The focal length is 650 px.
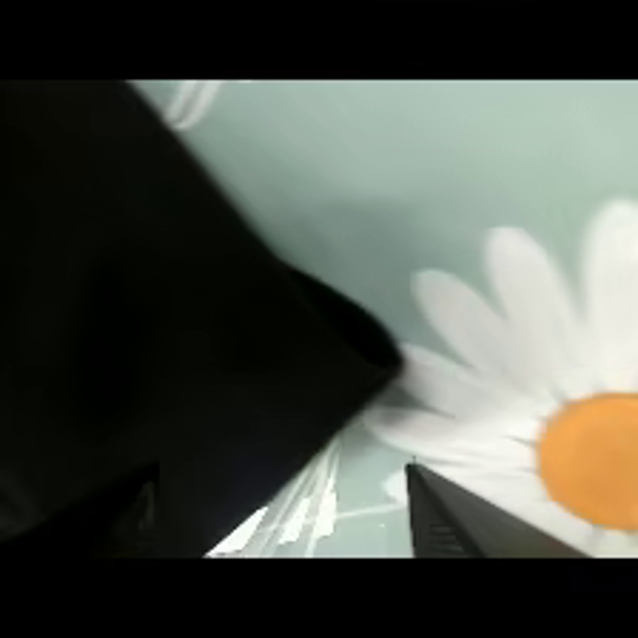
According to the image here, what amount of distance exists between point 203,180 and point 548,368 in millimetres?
103

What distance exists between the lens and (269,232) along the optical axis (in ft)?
0.583

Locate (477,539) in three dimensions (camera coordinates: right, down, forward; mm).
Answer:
(45, 41, 146)

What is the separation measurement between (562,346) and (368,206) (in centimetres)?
5.9

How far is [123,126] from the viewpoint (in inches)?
7.07

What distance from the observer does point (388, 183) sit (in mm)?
158

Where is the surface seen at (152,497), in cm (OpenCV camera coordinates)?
(-3.5, 4.0, 18.3)

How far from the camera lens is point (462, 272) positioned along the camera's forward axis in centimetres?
16.3

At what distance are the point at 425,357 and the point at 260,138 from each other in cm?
7.2

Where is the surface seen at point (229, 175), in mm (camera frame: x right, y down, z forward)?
(-13, -48, 174)

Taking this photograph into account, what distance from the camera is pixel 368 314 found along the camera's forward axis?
17.8cm

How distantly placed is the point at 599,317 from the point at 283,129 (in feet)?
0.292

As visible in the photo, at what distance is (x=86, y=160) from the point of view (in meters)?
0.189

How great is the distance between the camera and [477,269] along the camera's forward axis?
161 mm

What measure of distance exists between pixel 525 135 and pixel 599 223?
2.6 cm

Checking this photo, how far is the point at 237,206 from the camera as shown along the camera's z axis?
0.177 metres

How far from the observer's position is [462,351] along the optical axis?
174 millimetres

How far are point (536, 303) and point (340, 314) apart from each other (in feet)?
0.166
